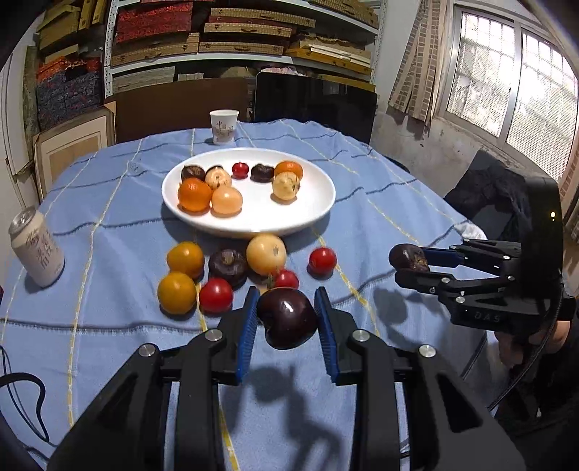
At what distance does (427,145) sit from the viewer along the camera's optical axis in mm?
1257

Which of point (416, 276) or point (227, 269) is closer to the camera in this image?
point (416, 276)

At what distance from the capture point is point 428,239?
316 millimetres

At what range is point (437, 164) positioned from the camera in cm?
123.3

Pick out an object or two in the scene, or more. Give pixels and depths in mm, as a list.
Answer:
- shiny dark plum [287,317]: 103 mm
- white plate [250,221]: 284 mm

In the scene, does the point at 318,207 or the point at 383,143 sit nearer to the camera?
the point at 318,207

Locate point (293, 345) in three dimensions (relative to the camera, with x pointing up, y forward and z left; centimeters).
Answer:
(-5.3, 10.2, -0.3)

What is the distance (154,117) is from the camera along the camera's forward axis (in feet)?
3.23

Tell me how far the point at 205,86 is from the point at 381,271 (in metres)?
1.34

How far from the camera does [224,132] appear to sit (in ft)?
1.58

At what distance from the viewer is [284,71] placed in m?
1.16

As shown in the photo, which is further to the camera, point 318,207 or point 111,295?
point 318,207

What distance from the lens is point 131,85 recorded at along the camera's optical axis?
822 millimetres

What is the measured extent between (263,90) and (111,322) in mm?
1353

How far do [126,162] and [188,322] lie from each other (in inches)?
17.26

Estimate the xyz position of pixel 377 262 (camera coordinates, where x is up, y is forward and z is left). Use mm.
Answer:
(-30, 268, -117)

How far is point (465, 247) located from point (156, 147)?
2.120ft

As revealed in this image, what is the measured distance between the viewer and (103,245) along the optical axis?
0.22 m
